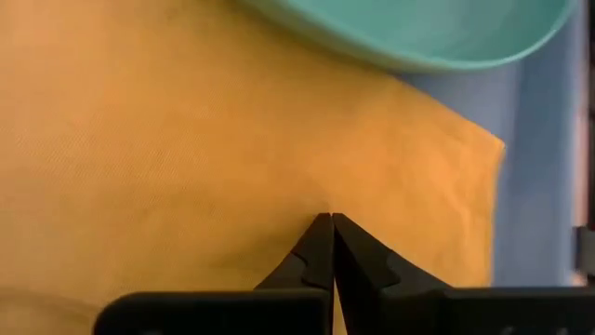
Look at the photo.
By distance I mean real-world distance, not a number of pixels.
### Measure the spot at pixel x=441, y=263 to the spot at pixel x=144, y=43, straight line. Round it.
14 cm.

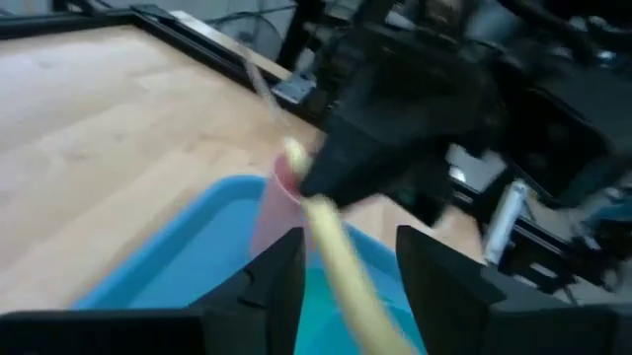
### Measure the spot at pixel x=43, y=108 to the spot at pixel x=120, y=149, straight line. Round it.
9 cm.

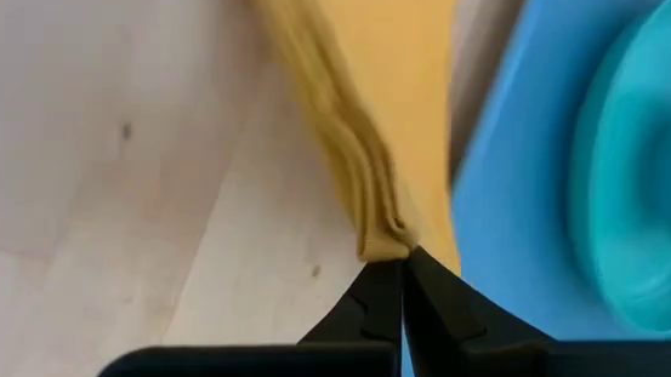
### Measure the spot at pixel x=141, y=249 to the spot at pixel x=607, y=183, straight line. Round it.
28 cm.

